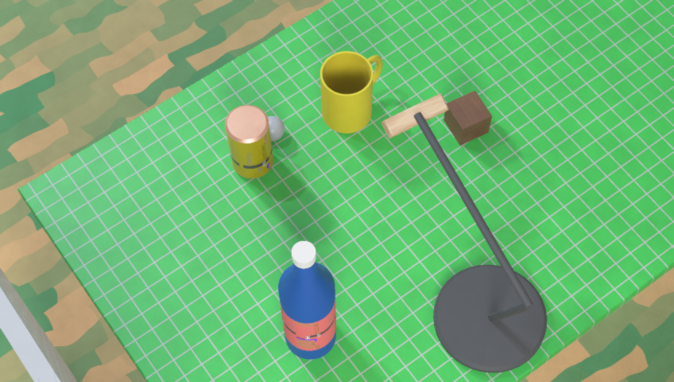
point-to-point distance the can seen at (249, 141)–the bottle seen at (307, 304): 1 ft.
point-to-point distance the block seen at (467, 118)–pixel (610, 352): 3 ft.
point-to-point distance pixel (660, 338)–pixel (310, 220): 3 ft.
